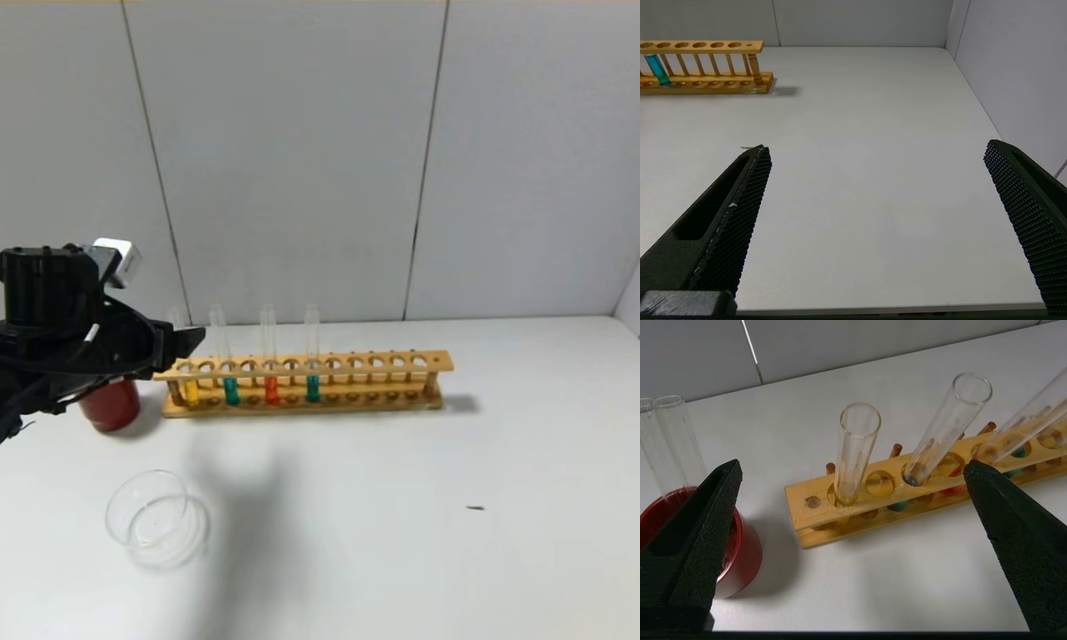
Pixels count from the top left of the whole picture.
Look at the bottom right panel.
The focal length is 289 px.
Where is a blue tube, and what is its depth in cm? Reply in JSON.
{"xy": [941, 431], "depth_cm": 15.2}
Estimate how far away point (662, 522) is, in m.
0.224
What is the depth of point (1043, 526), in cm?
8.1
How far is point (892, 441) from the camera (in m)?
0.336
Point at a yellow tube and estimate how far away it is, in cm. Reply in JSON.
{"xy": [857, 449], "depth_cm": 14.5}
